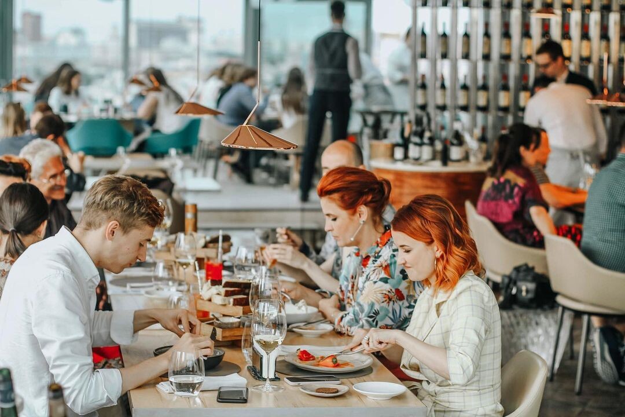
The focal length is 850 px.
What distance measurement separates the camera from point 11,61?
1468cm

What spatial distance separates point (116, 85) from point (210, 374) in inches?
527

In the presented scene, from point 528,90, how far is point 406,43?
129cm

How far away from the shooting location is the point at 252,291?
2.62 m

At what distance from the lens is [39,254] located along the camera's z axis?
2.21 m

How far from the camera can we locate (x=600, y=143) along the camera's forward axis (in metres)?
7.29

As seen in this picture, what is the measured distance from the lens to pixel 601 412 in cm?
437

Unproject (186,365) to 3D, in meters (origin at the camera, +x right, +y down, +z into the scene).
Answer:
(-0.31, 0.38, 2.07)

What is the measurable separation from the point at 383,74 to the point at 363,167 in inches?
206

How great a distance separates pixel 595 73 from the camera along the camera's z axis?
8.18 metres

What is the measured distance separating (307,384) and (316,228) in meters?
5.71

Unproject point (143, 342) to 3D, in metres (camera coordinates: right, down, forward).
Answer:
(-0.54, 0.43, 2.69)

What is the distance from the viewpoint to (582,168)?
7.05 meters

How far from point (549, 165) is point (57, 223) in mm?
4491

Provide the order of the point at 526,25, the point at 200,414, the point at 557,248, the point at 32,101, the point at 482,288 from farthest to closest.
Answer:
the point at 32,101 > the point at 526,25 > the point at 557,248 > the point at 482,288 > the point at 200,414

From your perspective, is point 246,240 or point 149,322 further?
point 246,240

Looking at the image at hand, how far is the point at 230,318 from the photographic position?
8.95 ft

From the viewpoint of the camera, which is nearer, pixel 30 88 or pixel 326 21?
pixel 326 21

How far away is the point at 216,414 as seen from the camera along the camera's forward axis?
2055mm

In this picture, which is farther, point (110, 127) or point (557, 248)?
point (110, 127)

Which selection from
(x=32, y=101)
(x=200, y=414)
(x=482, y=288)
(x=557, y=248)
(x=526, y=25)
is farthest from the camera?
(x=32, y=101)

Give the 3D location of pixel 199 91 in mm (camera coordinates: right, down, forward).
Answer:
(-1824, -1899, 13695)

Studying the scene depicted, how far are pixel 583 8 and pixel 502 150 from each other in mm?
3338
